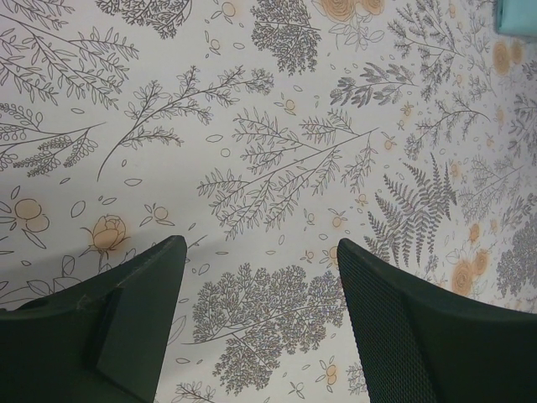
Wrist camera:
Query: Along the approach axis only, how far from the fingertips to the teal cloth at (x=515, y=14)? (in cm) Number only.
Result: 31.7
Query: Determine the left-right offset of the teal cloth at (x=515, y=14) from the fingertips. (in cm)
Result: right 28.3
